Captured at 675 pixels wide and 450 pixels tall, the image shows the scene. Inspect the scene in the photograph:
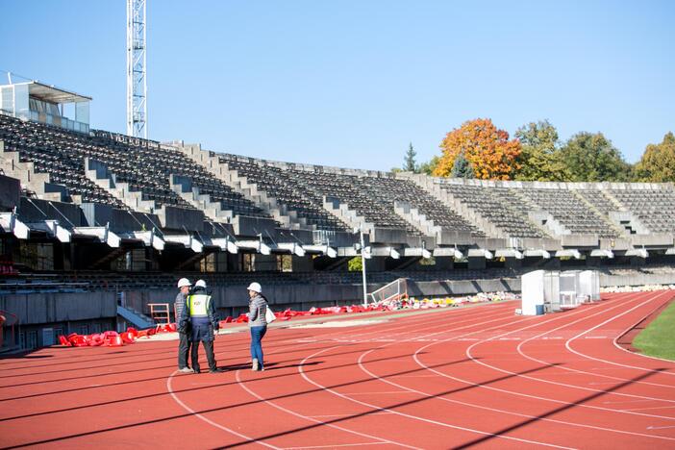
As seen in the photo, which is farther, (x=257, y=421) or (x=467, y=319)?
(x=467, y=319)

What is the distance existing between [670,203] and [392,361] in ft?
211

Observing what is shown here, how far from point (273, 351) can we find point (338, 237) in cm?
2827

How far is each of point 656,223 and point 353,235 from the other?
1217 inches

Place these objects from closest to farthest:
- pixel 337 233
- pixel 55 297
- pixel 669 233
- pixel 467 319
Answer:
pixel 55 297
pixel 467 319
pixel 337 233
pixel 669 233

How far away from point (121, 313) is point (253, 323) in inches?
598

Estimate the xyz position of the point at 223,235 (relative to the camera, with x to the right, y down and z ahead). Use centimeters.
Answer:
(-516, 46, 4197)

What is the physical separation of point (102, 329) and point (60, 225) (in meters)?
4.07

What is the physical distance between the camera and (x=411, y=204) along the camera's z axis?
6438 cm

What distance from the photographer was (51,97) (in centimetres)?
4828

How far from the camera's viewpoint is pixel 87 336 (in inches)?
1008

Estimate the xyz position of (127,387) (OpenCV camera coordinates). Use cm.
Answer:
(-340, 264, 1502)

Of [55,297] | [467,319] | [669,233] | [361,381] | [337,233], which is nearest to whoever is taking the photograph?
[361,381]

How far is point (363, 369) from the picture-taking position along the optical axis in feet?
57.1

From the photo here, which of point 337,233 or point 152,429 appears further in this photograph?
point 337,233

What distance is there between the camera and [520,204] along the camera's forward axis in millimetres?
72875

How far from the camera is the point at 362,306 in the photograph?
4656 cm

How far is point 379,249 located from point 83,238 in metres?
23.7

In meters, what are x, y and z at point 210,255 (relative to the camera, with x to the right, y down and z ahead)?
(-6.08, 1.45, 44.25)

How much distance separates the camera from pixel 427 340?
24.6 m

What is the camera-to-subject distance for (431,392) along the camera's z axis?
45.7 feet

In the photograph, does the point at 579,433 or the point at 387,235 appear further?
the point at 387,235

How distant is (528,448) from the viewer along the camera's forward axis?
9.59m
